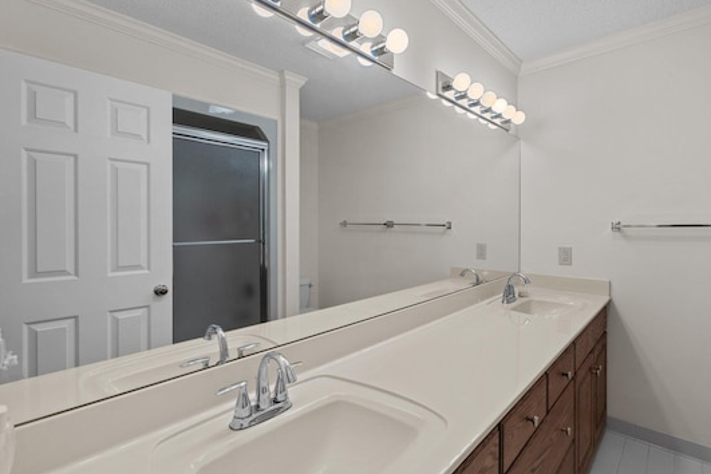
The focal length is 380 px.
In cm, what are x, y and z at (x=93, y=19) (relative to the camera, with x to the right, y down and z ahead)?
(-52, -43, 78)

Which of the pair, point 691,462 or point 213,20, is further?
point 691,462

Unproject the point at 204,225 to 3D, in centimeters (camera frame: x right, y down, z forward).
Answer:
(-37, -3, 95)

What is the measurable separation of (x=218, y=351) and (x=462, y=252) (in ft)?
4.46

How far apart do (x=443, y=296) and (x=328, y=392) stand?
3.20 feet

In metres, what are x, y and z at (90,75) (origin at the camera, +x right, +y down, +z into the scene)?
(-0.52, -0.32, 0.77)

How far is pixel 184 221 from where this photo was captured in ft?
2.99

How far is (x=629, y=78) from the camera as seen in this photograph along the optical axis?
2050 millimetres

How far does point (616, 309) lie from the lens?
2126 millimetres

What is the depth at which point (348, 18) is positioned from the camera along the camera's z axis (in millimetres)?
1312

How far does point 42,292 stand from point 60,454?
313 millimetres

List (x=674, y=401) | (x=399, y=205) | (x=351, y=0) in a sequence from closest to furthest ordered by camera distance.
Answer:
1. (x=351, y=0)
2. (x=399, y=205)
3. (x=674, y=401)

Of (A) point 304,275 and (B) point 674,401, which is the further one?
(B) point 674,401

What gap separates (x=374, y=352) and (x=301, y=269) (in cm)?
41

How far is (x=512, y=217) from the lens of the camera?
2401 mm

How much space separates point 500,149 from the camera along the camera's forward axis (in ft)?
7.56

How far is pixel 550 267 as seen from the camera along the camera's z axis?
2369 mm

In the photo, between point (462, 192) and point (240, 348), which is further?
point (462, 192)

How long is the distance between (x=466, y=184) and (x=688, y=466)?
6.02ft

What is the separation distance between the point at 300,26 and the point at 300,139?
1.17 ft

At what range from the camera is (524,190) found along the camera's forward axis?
2469 mm

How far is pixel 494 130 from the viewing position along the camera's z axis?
2266 mm

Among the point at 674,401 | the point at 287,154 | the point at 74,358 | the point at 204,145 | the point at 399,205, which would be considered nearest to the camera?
the point at 74,358
